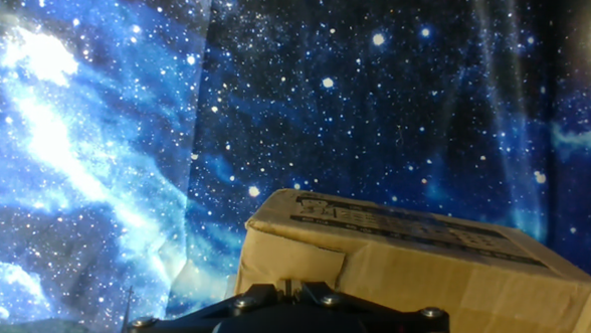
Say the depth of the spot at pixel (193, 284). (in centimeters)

39.8

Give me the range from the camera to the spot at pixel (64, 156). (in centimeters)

39.3

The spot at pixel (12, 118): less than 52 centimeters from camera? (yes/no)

yes

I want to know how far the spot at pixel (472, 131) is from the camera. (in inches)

14.5

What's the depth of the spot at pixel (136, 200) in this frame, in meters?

0.393

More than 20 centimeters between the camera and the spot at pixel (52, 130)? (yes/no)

yes

